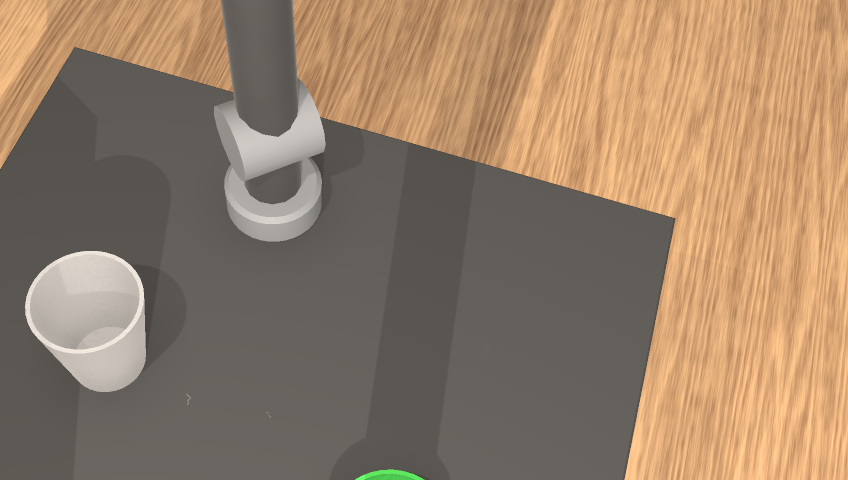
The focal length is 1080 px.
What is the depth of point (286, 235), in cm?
85.9
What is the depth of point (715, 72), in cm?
208.6
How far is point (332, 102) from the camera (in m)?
1.97
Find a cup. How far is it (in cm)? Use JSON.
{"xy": [91, 318], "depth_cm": 79.9}
